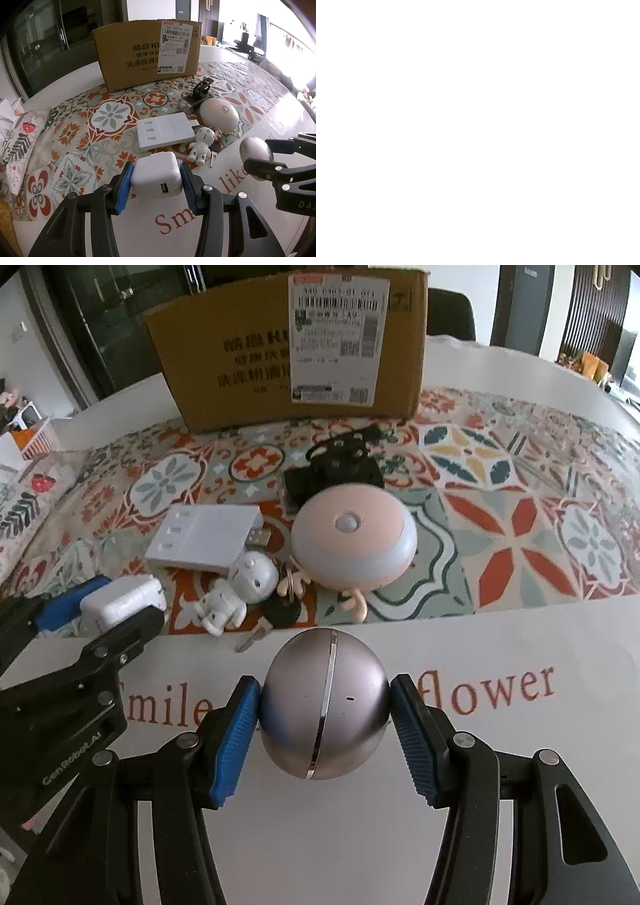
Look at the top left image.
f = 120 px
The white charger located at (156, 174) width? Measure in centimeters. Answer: ~4.3 centimeters.
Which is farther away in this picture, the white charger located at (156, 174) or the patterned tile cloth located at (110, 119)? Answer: The patterned tile cloth.
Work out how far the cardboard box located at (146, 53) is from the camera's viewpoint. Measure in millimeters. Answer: ~208 millimeters.
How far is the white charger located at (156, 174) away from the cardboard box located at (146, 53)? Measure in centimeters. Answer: ~22.8 centimeters.
